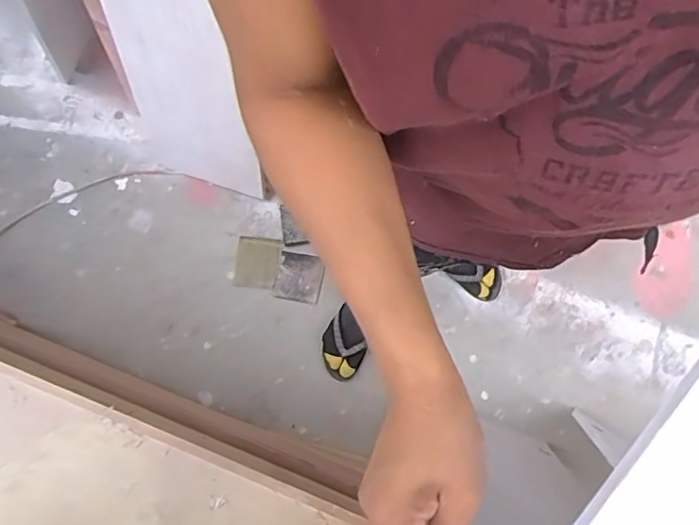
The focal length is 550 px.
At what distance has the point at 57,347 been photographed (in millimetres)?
1228

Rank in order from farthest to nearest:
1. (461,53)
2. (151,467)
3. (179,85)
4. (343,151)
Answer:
(179,85), (151,467), (343,151), (461,53)

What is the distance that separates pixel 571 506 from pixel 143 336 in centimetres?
105.7

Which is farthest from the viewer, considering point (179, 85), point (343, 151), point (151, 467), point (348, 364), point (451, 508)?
point (348, 364)

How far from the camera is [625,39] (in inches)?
8.76

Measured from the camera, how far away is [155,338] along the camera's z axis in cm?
134.7

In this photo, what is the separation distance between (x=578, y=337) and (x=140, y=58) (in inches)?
47.59

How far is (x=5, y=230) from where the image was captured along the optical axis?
55.54 inches

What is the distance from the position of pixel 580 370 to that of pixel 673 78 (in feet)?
4.065

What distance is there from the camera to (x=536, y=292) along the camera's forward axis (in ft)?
4.593

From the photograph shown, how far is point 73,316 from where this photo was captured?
1298 mm

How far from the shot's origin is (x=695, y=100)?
0.817 feet

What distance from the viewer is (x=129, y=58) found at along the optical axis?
1.167 meters

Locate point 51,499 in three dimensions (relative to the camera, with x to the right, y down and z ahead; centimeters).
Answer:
(-44.5, 35.3, 81.7)

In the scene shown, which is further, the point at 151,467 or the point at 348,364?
the point at 348,364

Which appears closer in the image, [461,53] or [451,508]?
[461,53]

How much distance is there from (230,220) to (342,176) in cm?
111.0

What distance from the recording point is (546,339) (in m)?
1.380

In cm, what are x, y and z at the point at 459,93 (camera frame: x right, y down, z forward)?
(5.6, -8.6, 28.0)

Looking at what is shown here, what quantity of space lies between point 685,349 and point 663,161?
50.90 inches

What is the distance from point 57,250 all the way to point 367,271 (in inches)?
49.87

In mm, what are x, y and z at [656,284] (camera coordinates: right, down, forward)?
(785, 57, 1402)

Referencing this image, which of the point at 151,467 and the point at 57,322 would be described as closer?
the point at 151,467
